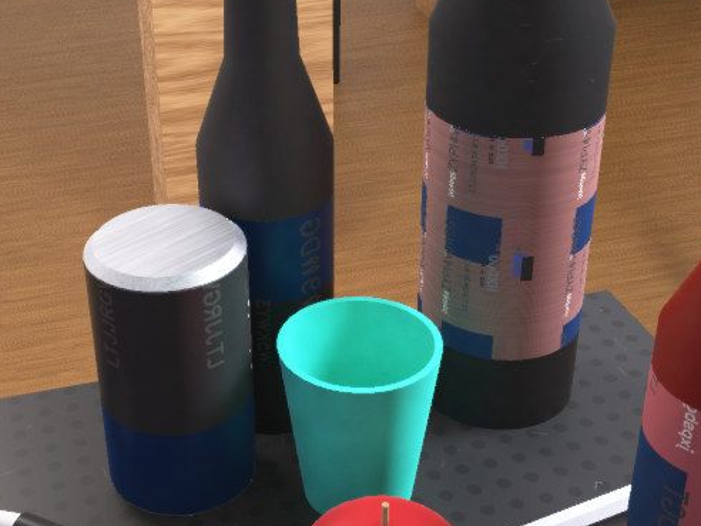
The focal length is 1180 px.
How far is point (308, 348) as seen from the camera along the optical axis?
0.511 m

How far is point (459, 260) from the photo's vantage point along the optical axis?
52.3 centimetres

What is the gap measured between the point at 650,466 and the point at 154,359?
0.189 metres

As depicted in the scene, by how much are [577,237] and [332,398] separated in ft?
0.447

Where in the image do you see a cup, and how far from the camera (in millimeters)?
(358, 422), 469 millimeters

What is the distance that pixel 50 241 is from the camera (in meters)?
2.322

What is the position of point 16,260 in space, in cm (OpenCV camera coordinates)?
(-65.0, -0.5, 226.1)

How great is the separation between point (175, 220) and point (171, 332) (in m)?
0.053

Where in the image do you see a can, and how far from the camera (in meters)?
[174, 357], 0.461 meters

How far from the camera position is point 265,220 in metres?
0.497

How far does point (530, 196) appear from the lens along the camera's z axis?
19.63 inches

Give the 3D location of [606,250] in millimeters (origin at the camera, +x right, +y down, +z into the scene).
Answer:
(485, -25, 2308)

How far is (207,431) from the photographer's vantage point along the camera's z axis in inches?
19.09

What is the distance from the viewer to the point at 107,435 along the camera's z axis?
1.650 ft

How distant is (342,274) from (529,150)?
174.3 cm

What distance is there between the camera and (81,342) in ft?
6.655
